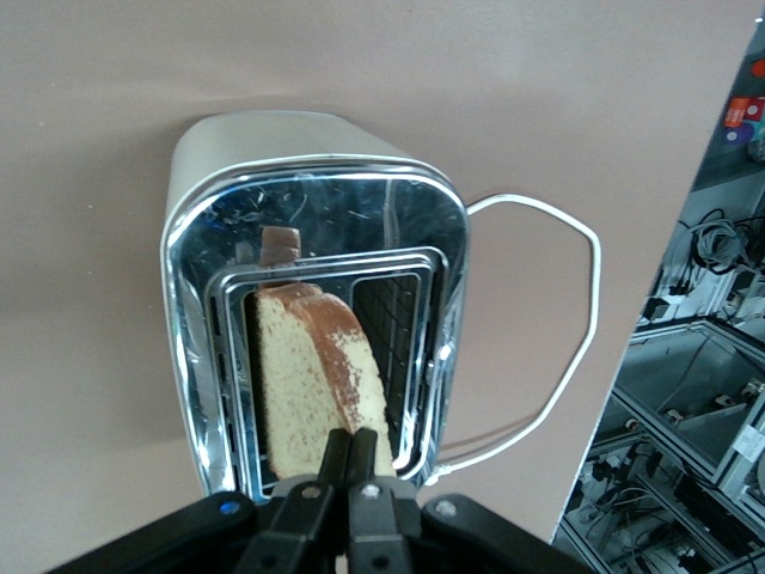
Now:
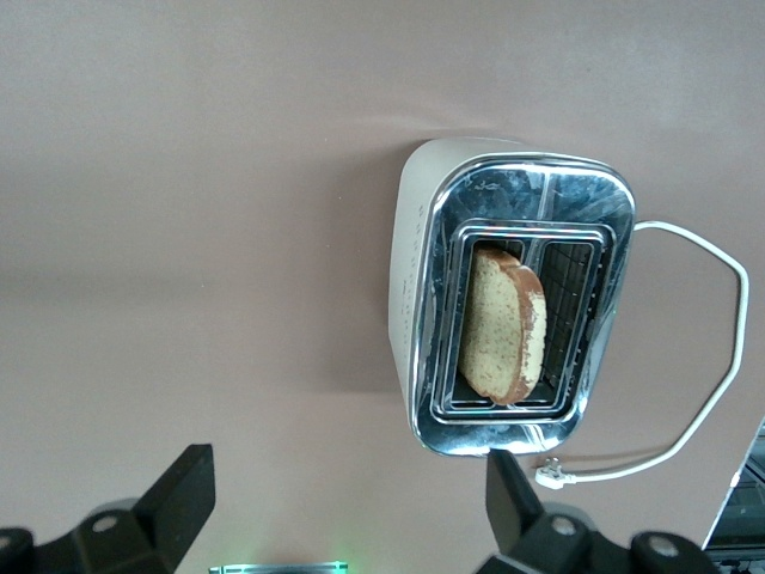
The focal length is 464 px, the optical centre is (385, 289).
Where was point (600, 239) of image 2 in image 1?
[427, 265]
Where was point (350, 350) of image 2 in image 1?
[159, 395]
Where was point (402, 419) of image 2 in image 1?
hidden
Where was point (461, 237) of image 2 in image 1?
[224, 289]
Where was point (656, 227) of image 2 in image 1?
[505, 201]
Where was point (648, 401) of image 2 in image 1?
[514, 377]
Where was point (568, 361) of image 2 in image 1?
[408, 412]
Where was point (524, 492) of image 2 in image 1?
on the gripper
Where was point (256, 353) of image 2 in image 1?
[18, 424]
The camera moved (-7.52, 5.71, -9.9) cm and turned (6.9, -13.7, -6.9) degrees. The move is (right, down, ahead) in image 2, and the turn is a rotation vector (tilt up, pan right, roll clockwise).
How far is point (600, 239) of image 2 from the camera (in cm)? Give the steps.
In image 1: (427, 265)
Lens distortion: small
Corrected for the turn = (427, 265) rotated by (-6.9, 13.7, 6.9) degrees = (543, 334)
Disparity in y = 334 - 239 = 95 px
Pixels from centre = 334 - 289 = 45 px
Depth = (focal length * move down - pixels from centre * move ahead) / disparity = (464 * 5.71 - 45 * (-9.9)) / 95 = (2649.44 - (-445.5)) / 95 = 3094.94 / 95 = 32.6 cm
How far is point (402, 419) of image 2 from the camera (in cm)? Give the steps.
In image 1: hidden, so can't triangulate
Estimated depth: about 58.7 cm
